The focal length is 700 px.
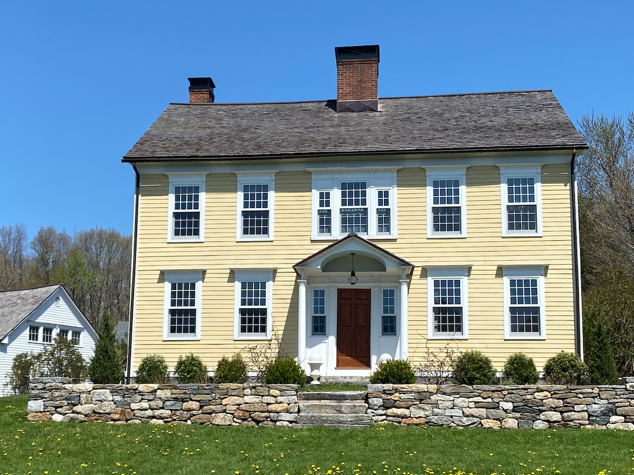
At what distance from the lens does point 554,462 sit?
10.4 m

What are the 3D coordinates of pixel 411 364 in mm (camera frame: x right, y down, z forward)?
(2394, 3241, 17832)

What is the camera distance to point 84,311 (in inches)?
1977

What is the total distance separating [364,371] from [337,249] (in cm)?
325

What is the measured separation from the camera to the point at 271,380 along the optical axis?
14896mm

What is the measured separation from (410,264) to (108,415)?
8065 millimetres

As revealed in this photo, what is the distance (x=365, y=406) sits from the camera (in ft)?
45.1

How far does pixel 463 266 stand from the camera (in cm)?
1838

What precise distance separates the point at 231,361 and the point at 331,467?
677 centimetres

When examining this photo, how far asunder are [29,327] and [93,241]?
2822cm

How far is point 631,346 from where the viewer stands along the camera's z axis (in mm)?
18889

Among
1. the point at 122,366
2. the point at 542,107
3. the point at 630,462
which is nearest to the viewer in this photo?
the point at 630,462

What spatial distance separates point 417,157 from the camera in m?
18.9

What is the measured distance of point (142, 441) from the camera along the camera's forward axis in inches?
477

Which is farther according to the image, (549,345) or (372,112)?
(372,112)

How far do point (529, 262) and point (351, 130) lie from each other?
6.16 m

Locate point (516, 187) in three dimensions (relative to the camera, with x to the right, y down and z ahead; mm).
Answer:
(5215, -1290, 18709)

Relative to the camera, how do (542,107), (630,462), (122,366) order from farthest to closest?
1. (542,107)
2. (122,366)
3. (630,462)

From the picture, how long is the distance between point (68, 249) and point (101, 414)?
4383cm

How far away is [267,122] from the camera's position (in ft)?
70.4

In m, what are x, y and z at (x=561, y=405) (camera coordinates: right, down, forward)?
(4.73, 3.26, 13.65)

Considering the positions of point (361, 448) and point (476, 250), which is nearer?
point (361, 448)

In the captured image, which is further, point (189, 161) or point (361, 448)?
point (189, 161)
